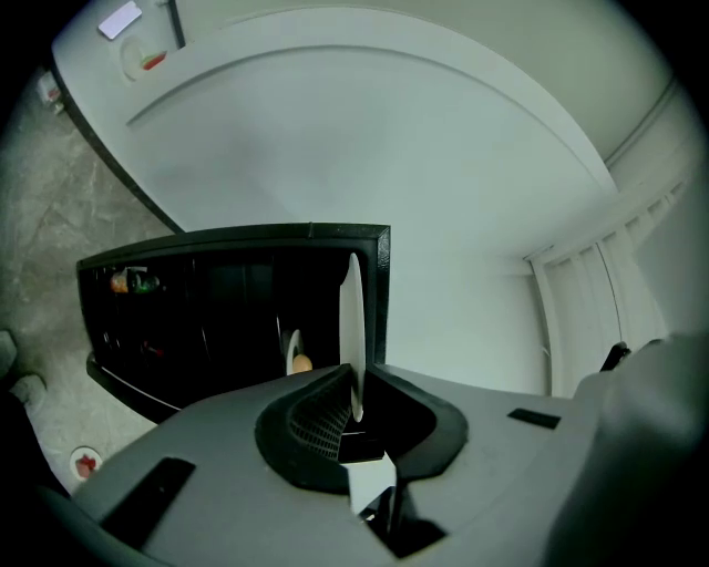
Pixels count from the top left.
Q: Between the point at (481, 311) and the point at (284, 177), how far is it in centimetres? Spell it out.
A: one hundred forty-two centimetres
Q: Which lies at a shorter distance from the camera: the point at (433, 278) or the point at (280, 167)?
A: the point at (280, 167)
Q: Which has the larger distance to the camera, the point at (475, 317) or the point at (350, 182)?
A: the point at (475, 317)
Q: What's the z-distance of the point at (284, 177) from the camera in centimetres? Spell it out.
A: fifty-five centimetres
Q: What depth does the camera see the point at (481, 311) at in centimetres? Spell it out.
A: one hundred four centimetres
Q: Say whether the point at (288, 158) is located less than 30 centimetres from the camera that shot this.
A: no
